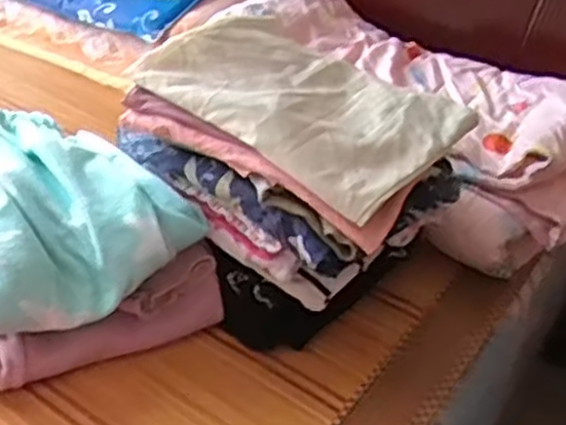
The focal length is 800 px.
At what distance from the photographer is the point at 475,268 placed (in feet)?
2.796

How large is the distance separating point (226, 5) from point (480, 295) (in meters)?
0.543

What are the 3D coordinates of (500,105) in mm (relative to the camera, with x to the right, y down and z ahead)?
(246, -122, 917)

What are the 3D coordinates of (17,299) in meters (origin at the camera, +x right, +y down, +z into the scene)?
(-0.209, 0.069, 0.624)

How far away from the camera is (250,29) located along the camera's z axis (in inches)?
30.36

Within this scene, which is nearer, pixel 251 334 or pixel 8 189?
pixel 8 189

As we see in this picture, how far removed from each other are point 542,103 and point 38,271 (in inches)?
22.28

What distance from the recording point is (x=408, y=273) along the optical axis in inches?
32.70

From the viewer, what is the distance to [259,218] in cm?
66.5

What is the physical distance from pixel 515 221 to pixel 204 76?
0.349m

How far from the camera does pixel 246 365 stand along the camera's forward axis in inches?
28.35

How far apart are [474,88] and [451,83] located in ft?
0.092

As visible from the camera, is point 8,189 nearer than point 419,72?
Yes

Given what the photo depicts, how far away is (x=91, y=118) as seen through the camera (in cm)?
101.7

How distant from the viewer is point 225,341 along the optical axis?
734 mm

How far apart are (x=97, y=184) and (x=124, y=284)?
0.309 ft

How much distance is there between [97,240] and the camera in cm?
66.6

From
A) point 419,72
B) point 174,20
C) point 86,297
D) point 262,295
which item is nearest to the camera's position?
point 86,297

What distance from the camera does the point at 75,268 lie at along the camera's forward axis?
2.204 feet

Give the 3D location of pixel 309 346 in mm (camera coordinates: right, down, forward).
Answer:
(25, 125, 749)

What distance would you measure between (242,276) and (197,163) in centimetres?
11.6

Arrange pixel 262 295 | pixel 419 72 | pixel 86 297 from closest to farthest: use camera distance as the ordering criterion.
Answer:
pixel 86 297, pixel 262 295, pixel 419 72

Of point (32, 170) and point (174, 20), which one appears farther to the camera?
point (174, 20)
